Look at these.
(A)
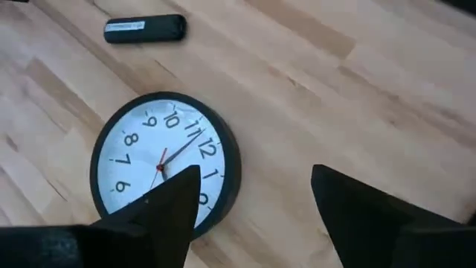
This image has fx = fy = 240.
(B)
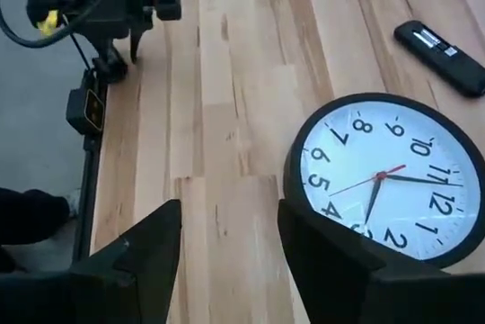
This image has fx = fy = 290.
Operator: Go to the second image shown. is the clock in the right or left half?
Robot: right
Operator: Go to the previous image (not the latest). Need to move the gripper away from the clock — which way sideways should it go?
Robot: right
